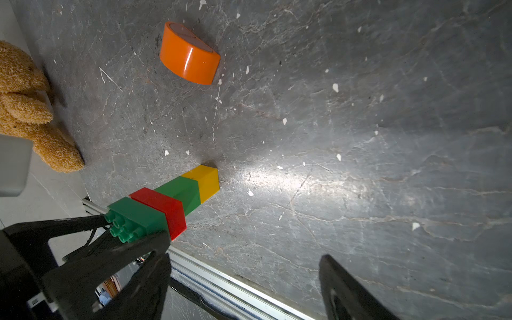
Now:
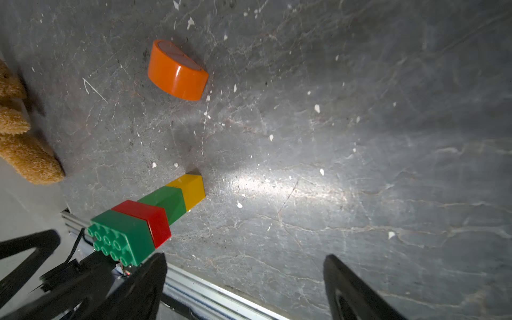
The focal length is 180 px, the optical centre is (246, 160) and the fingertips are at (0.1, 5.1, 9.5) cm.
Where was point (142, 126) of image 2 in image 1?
[154, 114]
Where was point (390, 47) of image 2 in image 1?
[422, 13]
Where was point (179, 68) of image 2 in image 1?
[191, 50]
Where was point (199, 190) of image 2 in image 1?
[215, 183]
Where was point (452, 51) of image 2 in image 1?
[501, 12]
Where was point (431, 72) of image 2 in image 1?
[472, 39]
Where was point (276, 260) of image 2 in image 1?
[287, 250]
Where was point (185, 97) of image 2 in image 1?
[197, 81]
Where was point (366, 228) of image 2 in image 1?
[387, 218]
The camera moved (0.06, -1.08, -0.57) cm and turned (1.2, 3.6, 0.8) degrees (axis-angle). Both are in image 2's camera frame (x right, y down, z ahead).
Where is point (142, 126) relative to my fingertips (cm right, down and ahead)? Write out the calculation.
In image 1: (154, 114)
Lens distortion: small
With the camera's turn undone = (154, 114) rotated by (-1.2, -3.6, -0.8) degrees = (139, 118)
Shift in y = 118 - 126 = -8 px, too small to triangulate
Depth by eye ~ 27.9 cm
Right of the camera ~ -16.2 cm
Down from the camera ~ -4.9 cm
From the fingertips = (right, down, depth) - fingertips = (-16.2, -4.9, 27.9) - (0.1, 5.1, 9.5) = (-16.3, -10.0, 18.4) cm
Would closing now pinch that exact spot? no
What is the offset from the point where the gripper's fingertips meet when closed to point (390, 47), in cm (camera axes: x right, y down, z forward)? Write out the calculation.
In image 1: (422, 13)
Lens distortion: small
With the camera's turn undone = (422, 13) rotated by (-1.2, -3.6, -0.8) degrees = (397, 25)
Shift in y = 25 - 47 = -22 px
Pixels from centre = 25 - 160 = -135 px
Depth = (focal length * move down - pixels from centre * move ahead) / shift = (180 * (-1.08) - (-135) * (-0.57)) / (-22) = (-194.4 - 76.95) / (-22) = -271.35 / (-22) = 12.3 cm
Right of the camera ~ 9.9 cm
Down from the camera ~ -7.2 cm
From the fingertips = (right, down, depth) - fingertips = (9.9, -7.2, 12.3) - (0.1, 5.1, 9.5) = (9.8, -12.3, 2.8) cm
Would closing now pinch that exact spot? no
